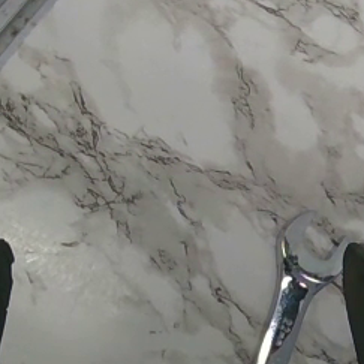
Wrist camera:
From the camera's viewpoint, the farther of the spot at (288, 45) and the spot at (193, 351) is the spot at (288, 45).
In the real scene, the spot at (193, 351) and the steel wrench near (276, 340) are separated by 5 cm, point to point.
In this image, the depth of the steel wrench near (276, 340) is roughly 34 cm.
